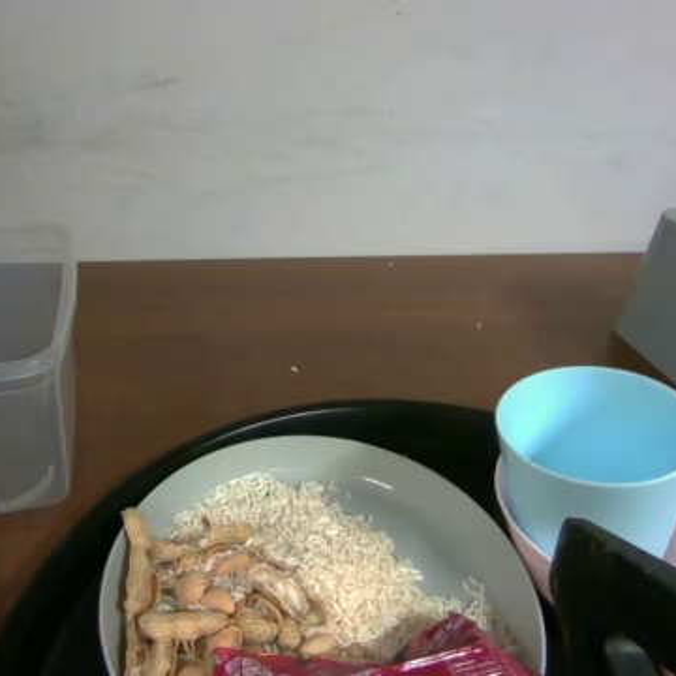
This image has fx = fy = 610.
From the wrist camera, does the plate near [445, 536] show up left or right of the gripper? Right
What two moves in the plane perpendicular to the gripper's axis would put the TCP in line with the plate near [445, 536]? 9.0 cm to the right, 14.5 cm down
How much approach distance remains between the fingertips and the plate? 15.5 cm
